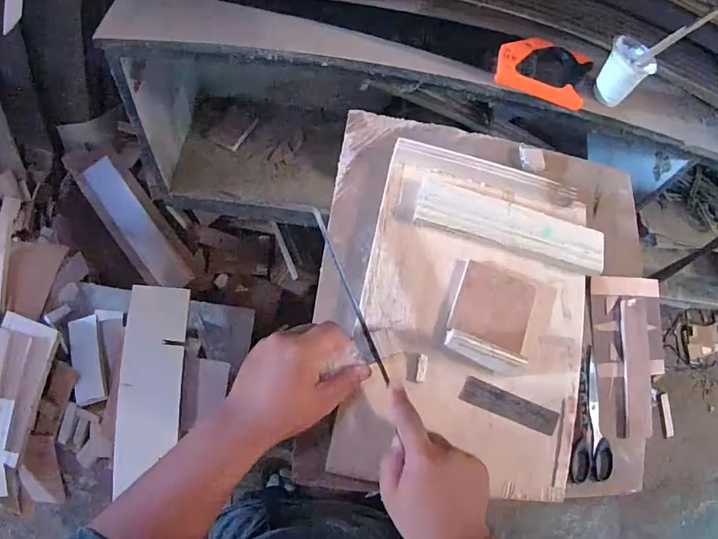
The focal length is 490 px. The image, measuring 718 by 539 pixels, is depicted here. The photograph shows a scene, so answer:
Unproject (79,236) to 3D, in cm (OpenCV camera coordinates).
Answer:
(-86.7, -9.4, 132.0)

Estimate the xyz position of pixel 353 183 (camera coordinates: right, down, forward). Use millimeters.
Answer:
(-6, -96, 540)

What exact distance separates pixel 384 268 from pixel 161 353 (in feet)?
1.631

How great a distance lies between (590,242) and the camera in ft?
1.657

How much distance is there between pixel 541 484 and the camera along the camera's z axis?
427mm

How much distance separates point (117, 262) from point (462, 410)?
1.241 meters

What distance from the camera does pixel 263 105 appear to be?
997 millimetres

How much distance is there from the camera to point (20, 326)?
0.716 m

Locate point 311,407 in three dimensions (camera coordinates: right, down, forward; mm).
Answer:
(-40, 115, 393)

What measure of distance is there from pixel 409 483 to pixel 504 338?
0.608 feet

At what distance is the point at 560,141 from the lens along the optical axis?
102.5 centimetres

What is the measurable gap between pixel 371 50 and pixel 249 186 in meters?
0.567

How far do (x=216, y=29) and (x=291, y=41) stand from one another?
0.100 m

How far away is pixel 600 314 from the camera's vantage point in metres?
0.518

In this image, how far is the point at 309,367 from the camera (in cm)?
39.4

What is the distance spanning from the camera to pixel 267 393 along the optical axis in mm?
382

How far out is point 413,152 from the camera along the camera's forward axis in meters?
0.530

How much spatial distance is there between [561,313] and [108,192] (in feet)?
4.355
